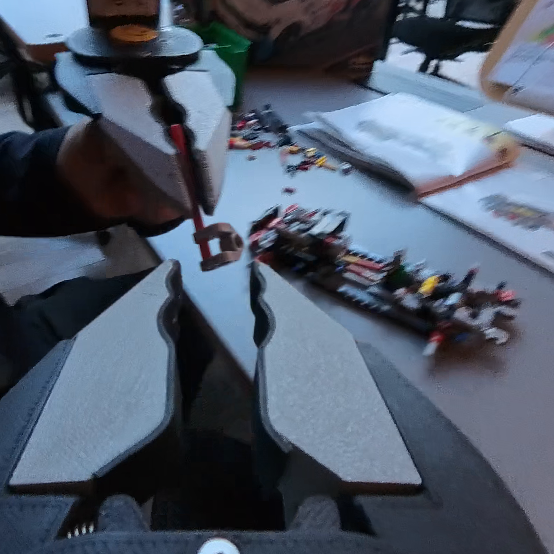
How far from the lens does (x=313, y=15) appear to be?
0.866 meters

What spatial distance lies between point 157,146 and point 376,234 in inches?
13.48

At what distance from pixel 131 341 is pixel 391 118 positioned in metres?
0.669

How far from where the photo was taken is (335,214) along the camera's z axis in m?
0.389

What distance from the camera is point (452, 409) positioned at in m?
0.294

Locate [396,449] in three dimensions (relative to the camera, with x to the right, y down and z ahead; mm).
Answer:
(21, 32, 72)

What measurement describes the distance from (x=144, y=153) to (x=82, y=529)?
0.451 ft

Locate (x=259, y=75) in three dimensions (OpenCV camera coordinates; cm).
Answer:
(-5.1, -45.6, 90.7)

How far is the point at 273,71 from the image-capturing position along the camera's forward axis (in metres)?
0.930

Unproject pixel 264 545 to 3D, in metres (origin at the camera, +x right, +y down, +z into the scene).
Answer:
(-0.002, 0.036, 0.050)

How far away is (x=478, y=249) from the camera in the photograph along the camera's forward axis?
1.475 ft

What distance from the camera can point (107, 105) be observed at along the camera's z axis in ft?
0.554

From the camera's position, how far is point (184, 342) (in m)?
0.431

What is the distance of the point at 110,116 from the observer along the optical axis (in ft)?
0.534

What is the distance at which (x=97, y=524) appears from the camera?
0.181 feet
